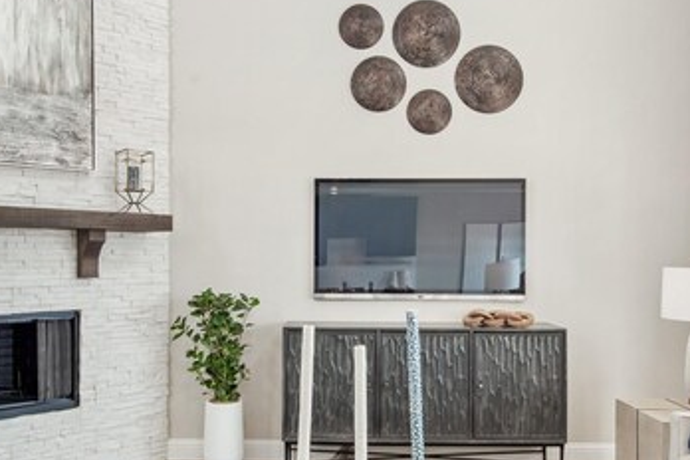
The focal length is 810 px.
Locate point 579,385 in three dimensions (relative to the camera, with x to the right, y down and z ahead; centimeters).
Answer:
(146, 97, 504)

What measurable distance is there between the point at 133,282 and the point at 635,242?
10.2 feet

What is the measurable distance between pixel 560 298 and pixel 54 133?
3148mm

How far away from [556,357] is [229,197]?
2.22 m

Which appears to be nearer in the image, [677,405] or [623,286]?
[677,405]

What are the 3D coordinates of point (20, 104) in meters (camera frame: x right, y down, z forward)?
(-1.74, -0.68, 4.39)

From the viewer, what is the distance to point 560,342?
4622mm

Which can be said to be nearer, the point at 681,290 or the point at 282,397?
the point at 681,290

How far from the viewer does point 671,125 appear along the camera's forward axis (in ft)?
16.7

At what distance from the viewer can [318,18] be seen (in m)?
5.16

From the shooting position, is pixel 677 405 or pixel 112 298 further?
pixel 112 298

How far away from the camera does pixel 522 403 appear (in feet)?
15.1

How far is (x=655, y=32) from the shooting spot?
509 centimetres

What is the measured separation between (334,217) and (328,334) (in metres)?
0.79

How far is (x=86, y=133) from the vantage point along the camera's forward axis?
467cm

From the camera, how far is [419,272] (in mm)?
5075

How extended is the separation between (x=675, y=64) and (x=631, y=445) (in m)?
2.48

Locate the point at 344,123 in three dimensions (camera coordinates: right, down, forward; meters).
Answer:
(0.00, -0.67, 5.14)

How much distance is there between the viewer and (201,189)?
5166 millimetres

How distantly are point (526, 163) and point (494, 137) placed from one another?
256 mm

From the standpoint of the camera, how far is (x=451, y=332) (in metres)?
4.68
